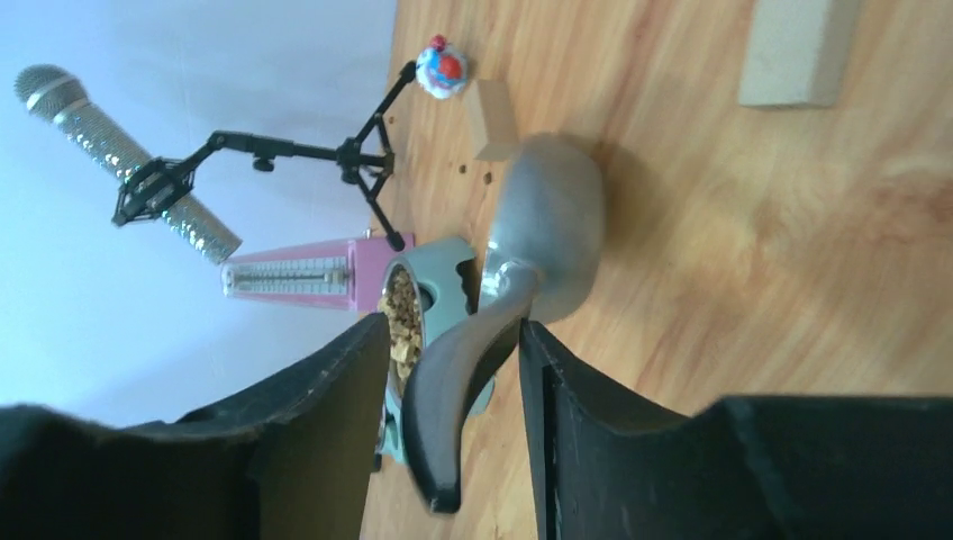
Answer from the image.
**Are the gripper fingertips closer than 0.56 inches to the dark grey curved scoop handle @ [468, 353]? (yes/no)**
no

